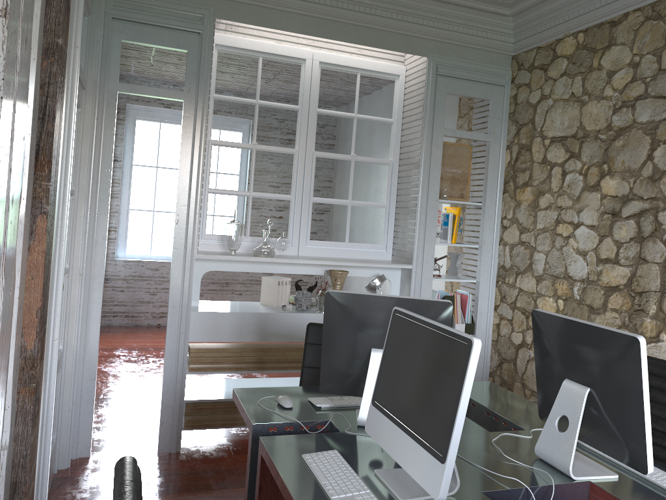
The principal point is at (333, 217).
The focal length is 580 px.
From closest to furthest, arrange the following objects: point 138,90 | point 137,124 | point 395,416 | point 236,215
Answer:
point 395,416
point 138,90
point 236,215
point 137,124

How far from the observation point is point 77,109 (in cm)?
303

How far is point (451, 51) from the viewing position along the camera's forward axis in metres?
4.08

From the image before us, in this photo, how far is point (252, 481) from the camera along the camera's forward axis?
2.08 meters

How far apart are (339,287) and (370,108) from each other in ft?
4.44

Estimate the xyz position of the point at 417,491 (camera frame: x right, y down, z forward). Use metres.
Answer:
(0.24, 0.77, 1.63)

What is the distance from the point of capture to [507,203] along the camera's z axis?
4.17m

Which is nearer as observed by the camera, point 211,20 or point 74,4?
point 74,4

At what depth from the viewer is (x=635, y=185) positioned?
3126mm

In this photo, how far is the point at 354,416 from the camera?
7.33ft

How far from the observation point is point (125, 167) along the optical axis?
703cm

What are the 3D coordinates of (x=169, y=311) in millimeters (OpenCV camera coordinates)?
(-989, 566, 3480)

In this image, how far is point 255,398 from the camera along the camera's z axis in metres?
2.36

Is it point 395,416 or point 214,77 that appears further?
point 214,77

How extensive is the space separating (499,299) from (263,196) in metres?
1.86

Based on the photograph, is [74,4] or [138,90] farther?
[138,90]

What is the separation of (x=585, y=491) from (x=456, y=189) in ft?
8.85

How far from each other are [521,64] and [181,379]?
10.3ft

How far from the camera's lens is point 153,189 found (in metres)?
7.17

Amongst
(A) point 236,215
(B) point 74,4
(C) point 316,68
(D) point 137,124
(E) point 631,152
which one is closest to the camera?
(B) point 74,4

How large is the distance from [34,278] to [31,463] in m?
0.60

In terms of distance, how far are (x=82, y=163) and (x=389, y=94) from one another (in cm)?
223

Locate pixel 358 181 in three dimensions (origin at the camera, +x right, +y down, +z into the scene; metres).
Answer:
(0.19, -0.26, 4.25)
